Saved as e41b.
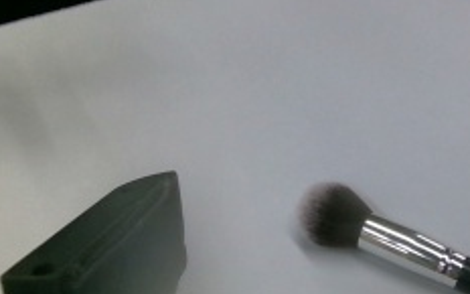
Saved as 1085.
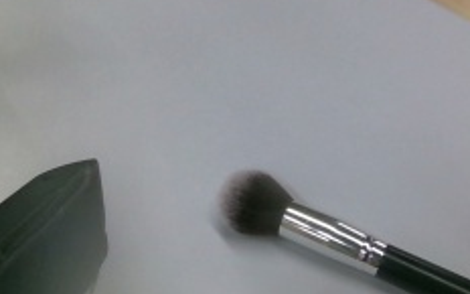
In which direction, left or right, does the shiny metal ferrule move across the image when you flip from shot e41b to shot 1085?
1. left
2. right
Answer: 1
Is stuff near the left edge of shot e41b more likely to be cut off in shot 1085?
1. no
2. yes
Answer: 2
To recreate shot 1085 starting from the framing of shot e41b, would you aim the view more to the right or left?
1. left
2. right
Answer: 2
